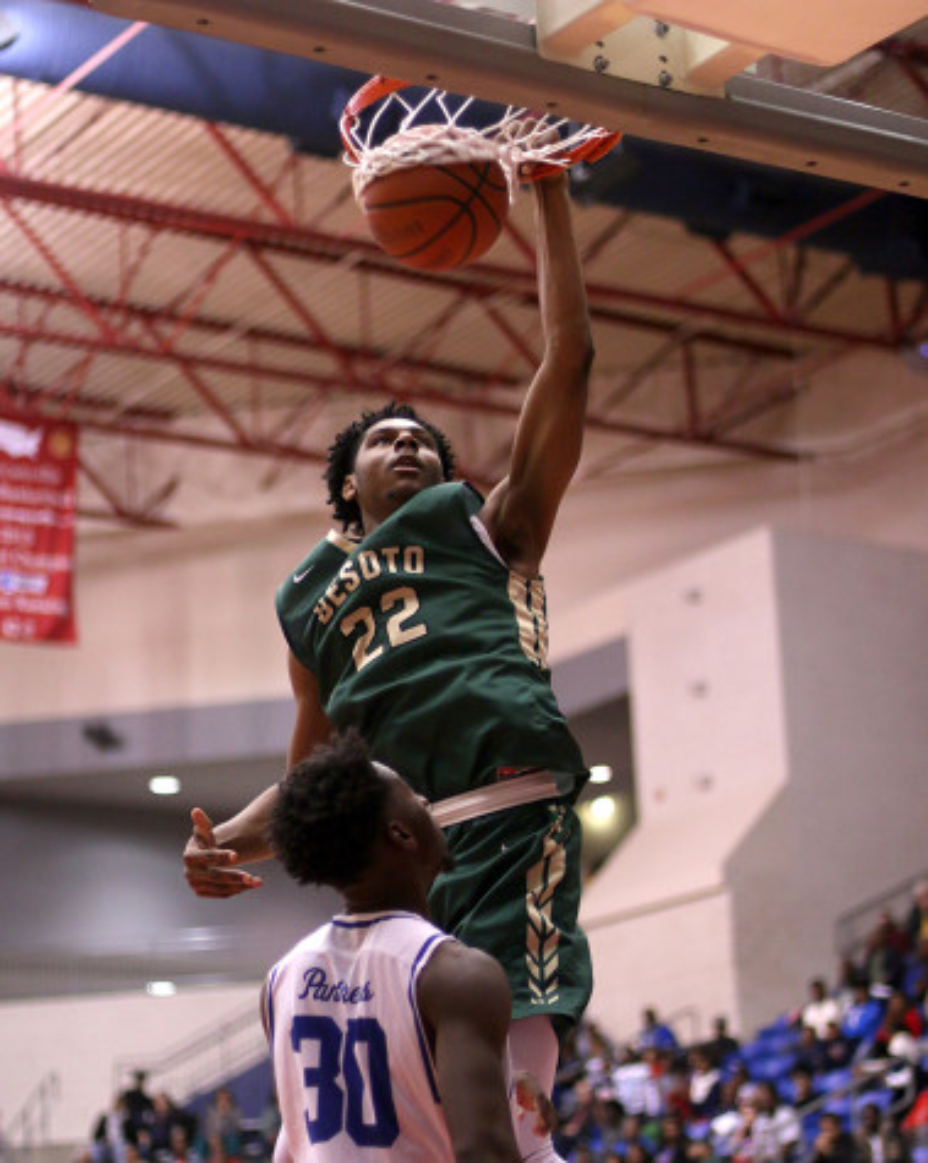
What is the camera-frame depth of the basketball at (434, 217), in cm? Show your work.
Edge pixels: (362, 208), (509, 208)
Physical size across the line of sight ≈ 27.6 cm
Size in pixels = 509 − 362 = 147 px
Focal length ≈ 2010 px
Depth = focal length × physical size ÷ size in pixels = 2010 × 27.6 ÷ 147 = 377.4 cm
